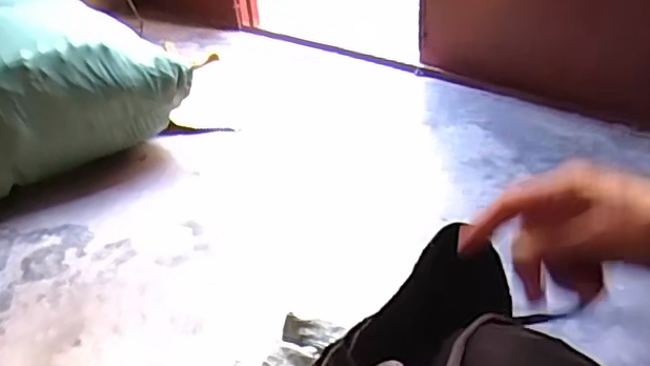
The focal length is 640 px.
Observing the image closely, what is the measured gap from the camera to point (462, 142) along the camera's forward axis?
1623 mm

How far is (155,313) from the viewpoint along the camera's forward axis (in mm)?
1159

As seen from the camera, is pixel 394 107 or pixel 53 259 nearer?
pixel 53 259

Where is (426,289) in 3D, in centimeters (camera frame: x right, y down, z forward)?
(16.3, 17.2, 103.3)

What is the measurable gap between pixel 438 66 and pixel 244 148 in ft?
2.277

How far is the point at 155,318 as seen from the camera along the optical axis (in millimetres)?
1154

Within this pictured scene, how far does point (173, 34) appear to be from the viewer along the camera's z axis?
7.986 ft

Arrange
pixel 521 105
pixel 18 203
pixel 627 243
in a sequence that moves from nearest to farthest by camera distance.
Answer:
pixel 627 243 → pixel 18 203 → pixel 521 105

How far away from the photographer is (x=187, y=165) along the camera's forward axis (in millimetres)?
1611

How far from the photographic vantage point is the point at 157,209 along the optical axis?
56.92 inches

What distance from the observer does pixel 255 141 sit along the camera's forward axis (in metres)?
1.683

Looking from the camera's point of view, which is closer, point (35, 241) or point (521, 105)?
point (35, 241)

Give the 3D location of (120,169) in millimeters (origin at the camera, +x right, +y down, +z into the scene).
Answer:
(-512, -33, 1596)

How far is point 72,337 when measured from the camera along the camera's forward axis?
1.112 m

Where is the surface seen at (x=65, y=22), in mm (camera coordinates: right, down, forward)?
(-660, -408, 1622)

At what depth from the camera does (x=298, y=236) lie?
1398mm

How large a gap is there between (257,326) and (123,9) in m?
1.681

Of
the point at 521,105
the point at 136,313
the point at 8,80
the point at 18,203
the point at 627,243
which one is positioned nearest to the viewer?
the point at 627,243

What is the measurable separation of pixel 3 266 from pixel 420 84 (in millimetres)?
1220

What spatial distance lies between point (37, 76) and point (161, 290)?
1.781 feet

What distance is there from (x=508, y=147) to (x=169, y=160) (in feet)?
2.793

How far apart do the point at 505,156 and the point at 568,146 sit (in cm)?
18.1

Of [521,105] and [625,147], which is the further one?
[521,105]
